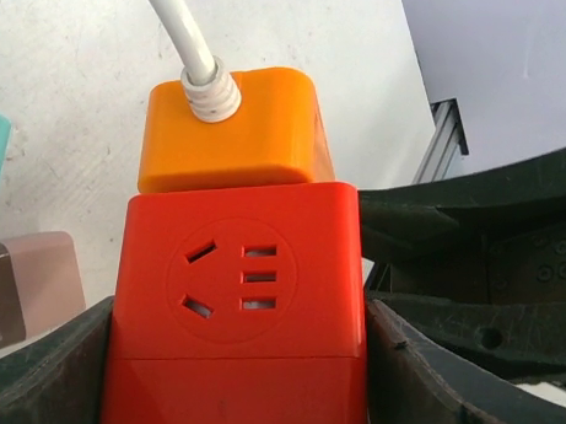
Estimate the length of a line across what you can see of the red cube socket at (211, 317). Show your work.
Actual size ≈ 5.6 cm
Opposite edges: (113, 317), (362, 317)
Size in the image = 362 - 113 = 249 px
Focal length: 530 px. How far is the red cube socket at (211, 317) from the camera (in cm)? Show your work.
Distance from the camera = focal length × actual size / size in the image = 530 × 5.6 / 249 = 11.9 cm
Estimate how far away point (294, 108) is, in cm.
13.7
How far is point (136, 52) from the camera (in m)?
0.296
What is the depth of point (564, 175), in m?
0.205
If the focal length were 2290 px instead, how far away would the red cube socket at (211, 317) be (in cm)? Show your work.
Distance from the camera = focal length × actual size / size in the image = 2290 × 5.6 / 249 = 51.5 cm
